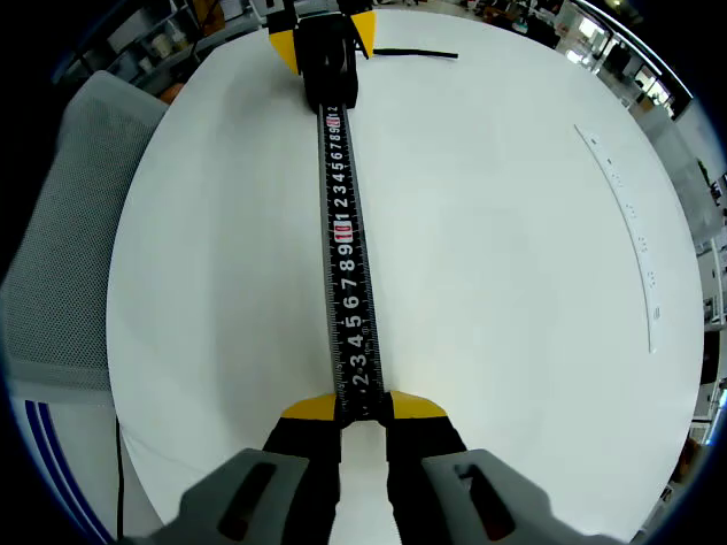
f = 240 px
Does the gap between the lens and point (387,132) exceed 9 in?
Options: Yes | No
No

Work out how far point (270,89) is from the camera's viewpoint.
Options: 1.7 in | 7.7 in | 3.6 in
7.7 in

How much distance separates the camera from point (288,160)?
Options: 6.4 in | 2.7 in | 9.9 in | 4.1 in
6.4 in

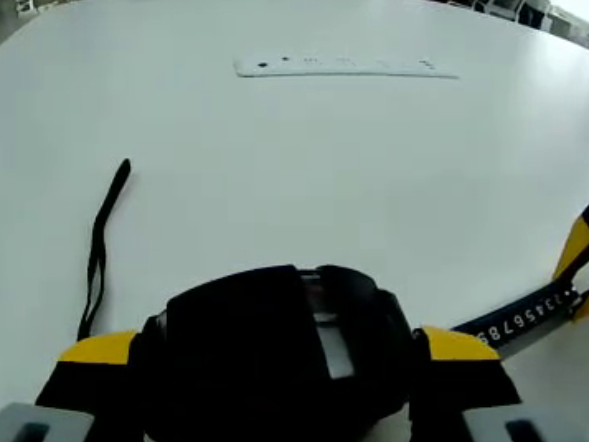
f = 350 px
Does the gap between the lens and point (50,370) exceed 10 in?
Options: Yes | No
No

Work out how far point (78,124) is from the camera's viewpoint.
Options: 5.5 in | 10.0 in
10.0 in

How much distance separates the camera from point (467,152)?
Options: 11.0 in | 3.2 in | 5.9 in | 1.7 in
11.0 in

